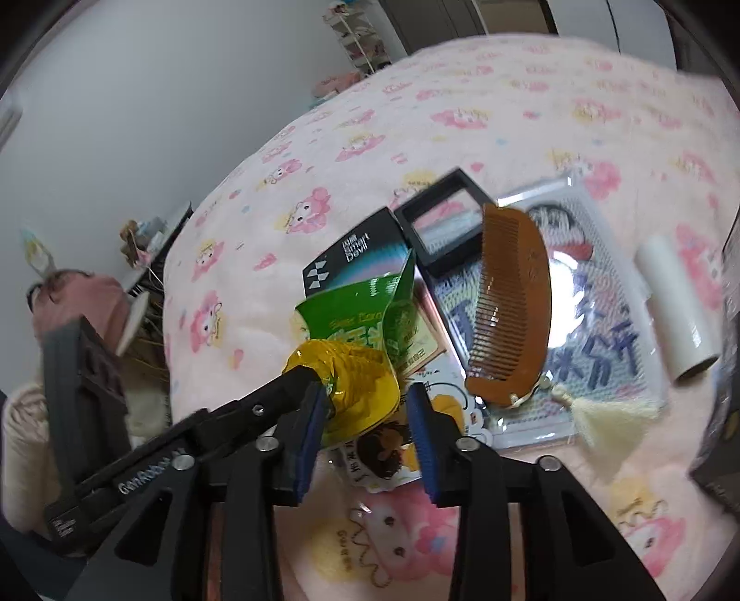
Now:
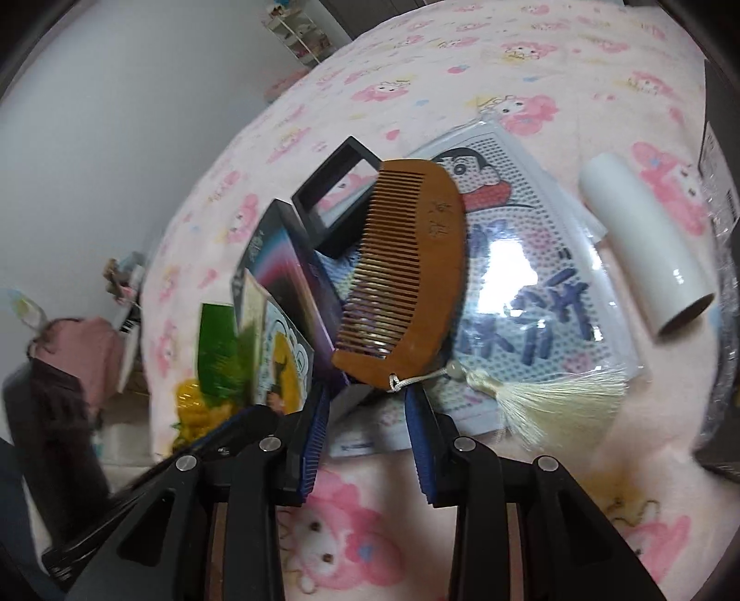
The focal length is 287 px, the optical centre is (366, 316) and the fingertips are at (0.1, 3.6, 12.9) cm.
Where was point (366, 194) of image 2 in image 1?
[476, 231]
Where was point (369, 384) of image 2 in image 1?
[491, 400]
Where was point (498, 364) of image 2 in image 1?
[572, 386]
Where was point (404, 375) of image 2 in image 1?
[520, 394]
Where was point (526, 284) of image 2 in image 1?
[597, 328]
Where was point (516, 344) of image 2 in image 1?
[585, 373]
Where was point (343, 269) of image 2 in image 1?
[444, 289]
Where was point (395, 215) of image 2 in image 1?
[503, 258]
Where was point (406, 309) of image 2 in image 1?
[518, 340]
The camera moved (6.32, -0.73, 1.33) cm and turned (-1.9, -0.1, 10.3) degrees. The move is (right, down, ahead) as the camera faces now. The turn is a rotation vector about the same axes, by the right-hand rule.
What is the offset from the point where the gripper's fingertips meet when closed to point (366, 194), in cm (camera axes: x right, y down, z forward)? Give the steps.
Same point in image 1: (476, 231)
Lens distortion: too large to triangulate
Depth: about 15.1 cm
Right of the camera: about 0.0 cm
Down from the camera: about -6.9 cm
From the fingertips = (right, down, depth) - fingertips = (0.0, -6.9, 15.1) - (0.1, 3.6, 12.9) = (-0.1, -10.5, 2.2) cm
Between the fingers? no
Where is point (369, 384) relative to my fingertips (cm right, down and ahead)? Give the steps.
Same point in image 1: (491, 400)
Lens distortion: too large to triangulate
Depth: about 12.2 cm
Right of the camera = (x - centre x) * depth / focal length = (369 - 366) * 12.2 / 287 = 0.1 cm
Down from the camera = (y - centre y) * depth / focal length = (384 - 316) * 12.2 / 287 = 2.9 cm
From the fingertips = (right, down, depth) - fingertips = (0.1, 2.9, 12.2) - (0.1, 3.6, 12.9) = (0.0, -0.7, -0.7) cm
Between the fingers? yes
